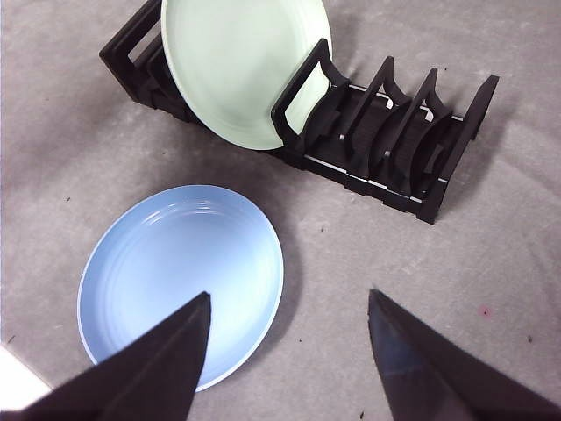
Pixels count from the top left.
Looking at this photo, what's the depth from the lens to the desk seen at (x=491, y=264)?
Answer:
That's 35.1 cm.
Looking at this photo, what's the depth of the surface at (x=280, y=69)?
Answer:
That's 42.8 cm.
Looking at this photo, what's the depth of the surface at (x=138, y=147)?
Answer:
That's 48.1 cm.
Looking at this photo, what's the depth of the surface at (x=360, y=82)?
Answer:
That's 46.7 cm.
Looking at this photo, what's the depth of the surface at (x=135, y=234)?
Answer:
That's 40.9 cm.
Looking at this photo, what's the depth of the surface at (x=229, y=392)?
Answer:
That's 34.1 cm.
